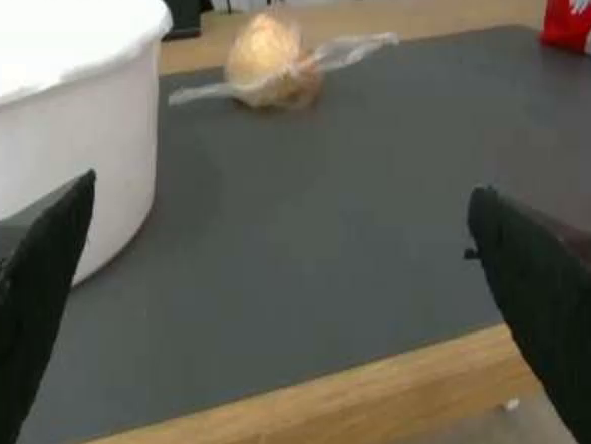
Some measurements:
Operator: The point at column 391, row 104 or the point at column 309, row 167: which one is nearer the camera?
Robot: The point at column 309, row 167
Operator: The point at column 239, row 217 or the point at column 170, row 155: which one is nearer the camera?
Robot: The point at column 239, row 217
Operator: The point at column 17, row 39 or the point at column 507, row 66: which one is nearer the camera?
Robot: The point at column 17, row 39
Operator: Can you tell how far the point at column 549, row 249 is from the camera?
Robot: Roughly 10.1 cm
